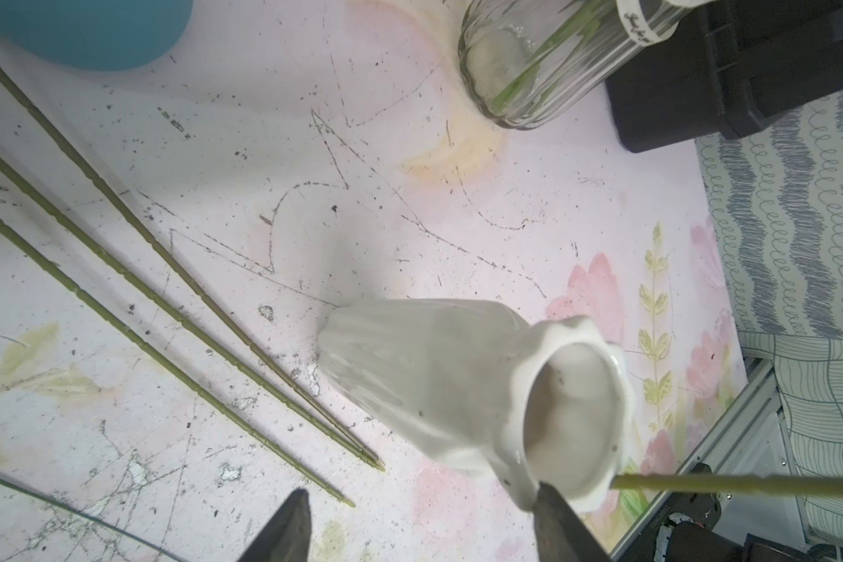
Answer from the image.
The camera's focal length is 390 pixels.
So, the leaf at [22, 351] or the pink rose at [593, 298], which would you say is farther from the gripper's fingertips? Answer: the pink rose
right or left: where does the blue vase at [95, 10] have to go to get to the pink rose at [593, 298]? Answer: right
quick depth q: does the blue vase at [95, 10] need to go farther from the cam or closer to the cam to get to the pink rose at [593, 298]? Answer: farther
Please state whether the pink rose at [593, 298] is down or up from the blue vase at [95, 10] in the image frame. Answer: down
